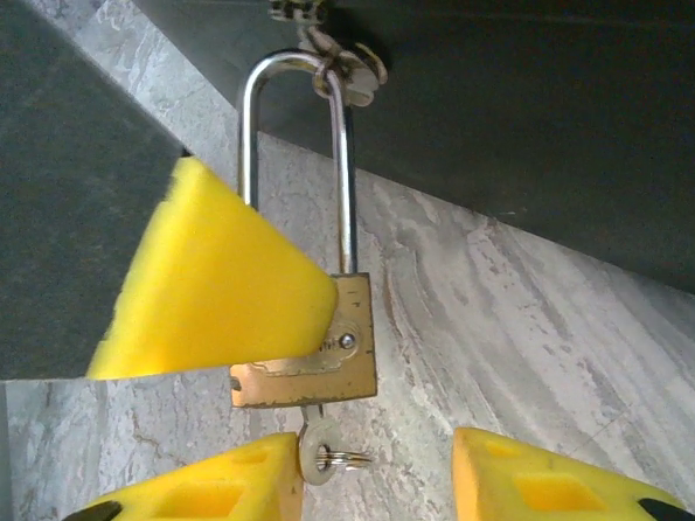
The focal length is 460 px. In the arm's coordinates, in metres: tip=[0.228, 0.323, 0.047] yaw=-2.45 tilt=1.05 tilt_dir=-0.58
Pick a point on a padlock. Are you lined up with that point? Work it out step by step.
Padlock: pixel (308, 361)
Spot straight below the gripper: (434, 470)
Offset right in the image ≈ -0.004 m
Offset up in the image ≈ 0.014 m
Image right, in the arm's axes = (cos(yaw), sin(yaw)) = (cos(-2.45), sin(-2.45)) = (-0.770, -0.638)
Image up, in the arm's axes = (-sin(yaw), cos(yaw)) = (0.638, -0.770)
Move = offset right × image right + offset up × image up = -0.004 × (-0.770, -0.638) + 0.014 × (0.638, -0.770) = (0.012, -0.008) m
Goal = tip + move = (0.228, 0.323) + (0.012, -0.008) = (0.240, 0.315) m
Distance to move = √(0.012² + (-0.008)²) = 0.014 m
Lined up (within 0.02 m)? 0.014 < 0.02, so yes
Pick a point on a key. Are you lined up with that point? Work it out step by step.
Key: pixel (313, 452)
Spot straight below the gripper: (434, 470)
Offset right in the image ≈ -0.009 m
Offset up in the image ≈ 0.000 m
Image right, in the arm's axes = (cos(yaw), sin(yaw)) = (cos(-2.45), sin(-2.45)) = (-0.770, -0.638)
Image up, in the arm's axes = (-sin(yaw), cos(yaw)) = (0.638, -0.770)
Move = offset right × image right + offset up × image up = -0.009 × (-0.770, -0.638) + 0.000 × (0.638, -0.770) = (0.007, 0.006) m
Goal = tip + move = (0.228, 0.323) + (0.007, 0.006) = (0.235, 0.329) m
Distance to move = √(0.007² + 0.006²) = 0.009 m
Lined up (within 0.02 m)? 0.009 < 0.02, so yes
